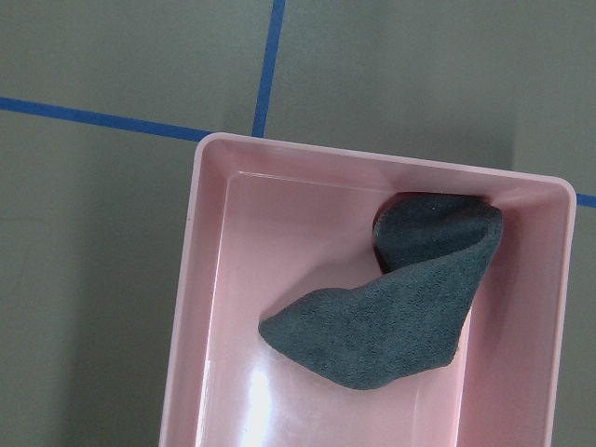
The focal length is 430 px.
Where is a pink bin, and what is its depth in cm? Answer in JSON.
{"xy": [282, 211], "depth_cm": 36.2}
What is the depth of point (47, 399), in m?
0.348
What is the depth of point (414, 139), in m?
0.373
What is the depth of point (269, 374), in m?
0.361
